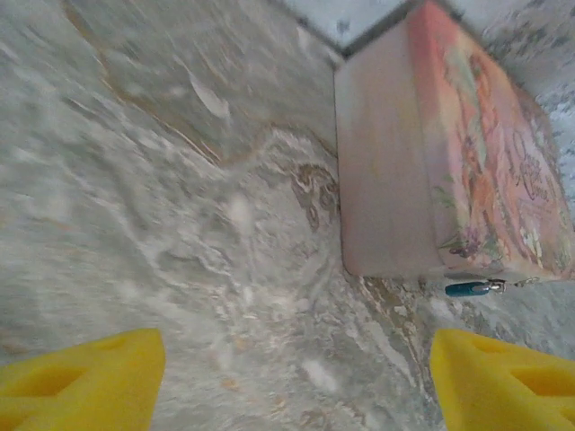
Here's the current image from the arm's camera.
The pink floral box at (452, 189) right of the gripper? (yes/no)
Yes.
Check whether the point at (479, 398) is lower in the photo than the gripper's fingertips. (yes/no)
Yes.
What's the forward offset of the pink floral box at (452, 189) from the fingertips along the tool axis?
~11.2 cm.
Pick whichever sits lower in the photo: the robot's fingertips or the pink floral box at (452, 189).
The robot's fingertips.
